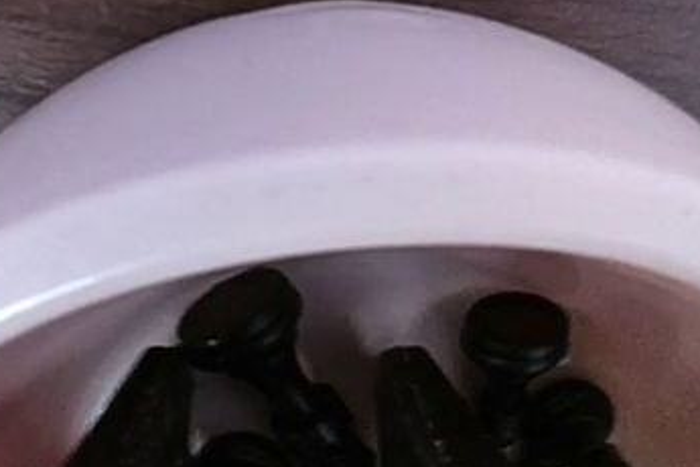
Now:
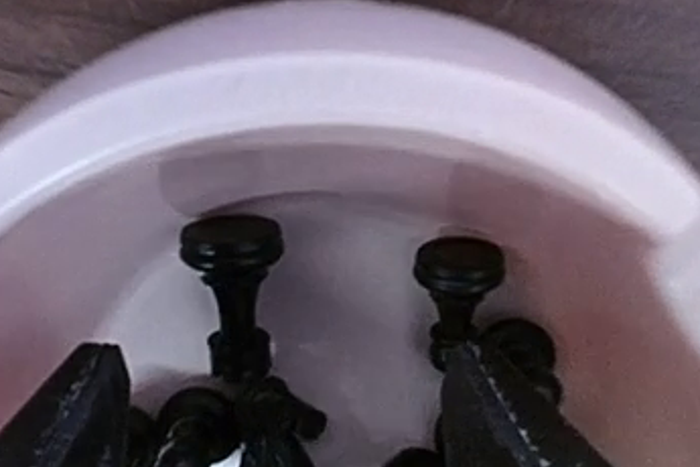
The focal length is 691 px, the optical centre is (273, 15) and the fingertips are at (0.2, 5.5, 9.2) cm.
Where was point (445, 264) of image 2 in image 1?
[500, 339]
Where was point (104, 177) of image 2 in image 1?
[84, 307]
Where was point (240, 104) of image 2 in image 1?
[278, 219]
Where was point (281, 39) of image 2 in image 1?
[331, 110]
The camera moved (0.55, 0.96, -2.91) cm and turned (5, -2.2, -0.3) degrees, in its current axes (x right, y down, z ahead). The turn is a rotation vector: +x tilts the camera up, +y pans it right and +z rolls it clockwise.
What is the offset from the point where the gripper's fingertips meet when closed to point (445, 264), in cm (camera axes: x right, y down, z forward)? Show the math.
Match in image 1: (500, 339)
Lens distortion: too large to triangulate
Depth by eye ≈ 10.1 cm
Right of the camera ≈ 2.7 cm
Down from the camera ≈ 3.9 cm
From the fingertips = (right, down, depth) - fingertips = (2.7, 3.9, 10.1) - (0.2, 5.5, 9.2) = (2.5, -1.6, 0.9) cm
Between the fingers? maybe
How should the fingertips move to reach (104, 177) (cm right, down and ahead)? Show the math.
Match in image 1: (84, 307)
Lens distortion: noticeable, but triangulation still works here
Without the rotation = (84, 307) rotated by (-5, 2.2, 0.3) degrees = (103, 377)
Disparity in y = 377 - 177 = 200 px
Pixels from centre = 377 - 15 = 362 px
Depth = (focal length * move down - pixels from centre * move ahead) / disparity = (691 * 0.96 - 362 * (-2.91)) / 200 = (663.36 - (-1053.42)) / 200 = 1716.78 / 200 = 8.6 cm
Right of the camera = (x - centre x) * depth / focal length = (104 - 273) * 8.6 / 691 = -2.1 cm
Down from the camera = (y - centre y) * depth / focal length = (177 - 15) * 8.6 / 691 = 2.0 cm
From the fingertips = (right, down, depth) - fingertips = (-2.1, 2.0, 8.6) - (0.2, 5.5, 9.2) = (-2.3, -3.5, -0.6) cm
Between the fingers? no
